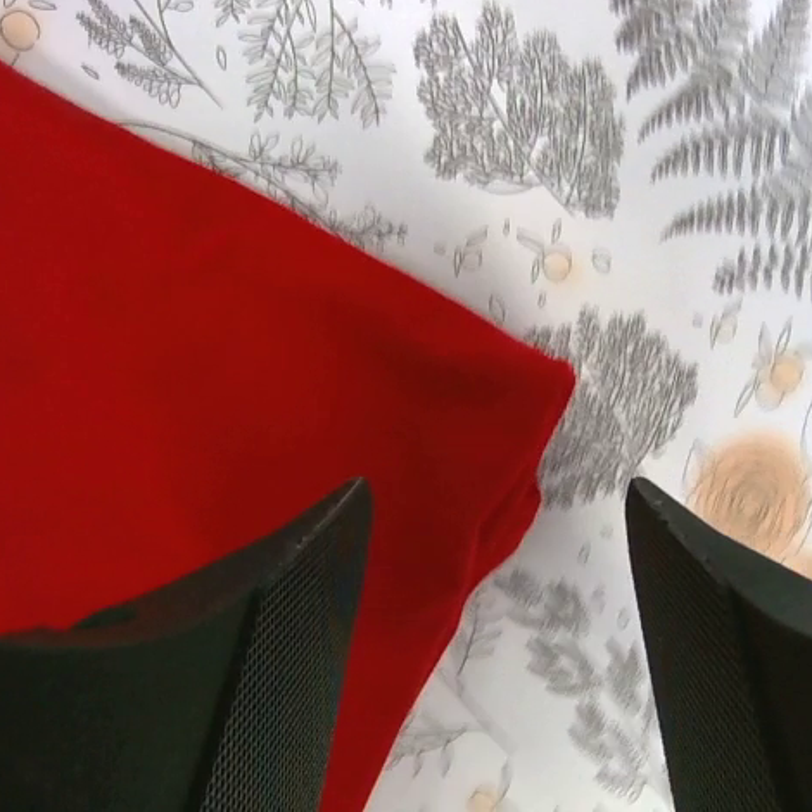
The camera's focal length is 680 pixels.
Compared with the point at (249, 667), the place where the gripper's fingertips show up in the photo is higher.
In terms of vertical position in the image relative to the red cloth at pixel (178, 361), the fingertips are further down.
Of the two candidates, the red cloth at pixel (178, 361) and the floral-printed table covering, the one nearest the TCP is the red cloth.
